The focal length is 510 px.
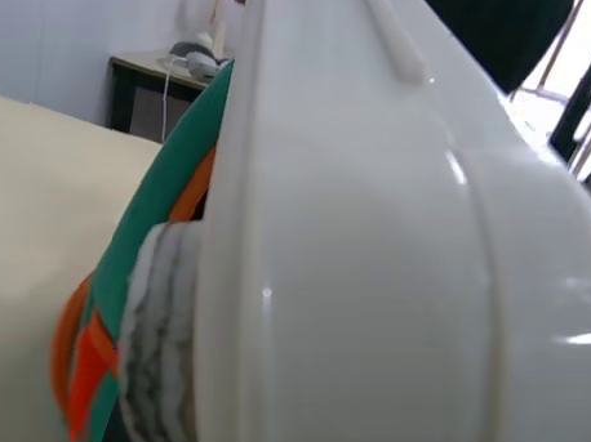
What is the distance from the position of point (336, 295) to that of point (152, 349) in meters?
0.023

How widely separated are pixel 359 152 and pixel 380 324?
0.023 metres

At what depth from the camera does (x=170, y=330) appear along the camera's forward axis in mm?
60

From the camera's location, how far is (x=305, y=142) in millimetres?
68

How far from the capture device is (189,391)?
59mm

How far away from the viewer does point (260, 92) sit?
0.076 m

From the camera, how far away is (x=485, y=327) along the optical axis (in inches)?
2.27

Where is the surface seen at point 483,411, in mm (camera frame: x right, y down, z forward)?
(21, 21, 56)

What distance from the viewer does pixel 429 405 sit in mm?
56

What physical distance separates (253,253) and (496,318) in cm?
2.9

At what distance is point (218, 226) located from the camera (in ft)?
0.207

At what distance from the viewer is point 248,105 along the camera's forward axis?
7.5 cm

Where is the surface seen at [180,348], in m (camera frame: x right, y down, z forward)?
(-0.014, 0.015, 0.060)

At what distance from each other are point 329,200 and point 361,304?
1.3 cm

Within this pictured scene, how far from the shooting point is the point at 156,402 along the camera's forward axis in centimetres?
5.9

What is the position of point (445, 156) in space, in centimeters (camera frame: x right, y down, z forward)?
(2.0, -0.9, 6.9)
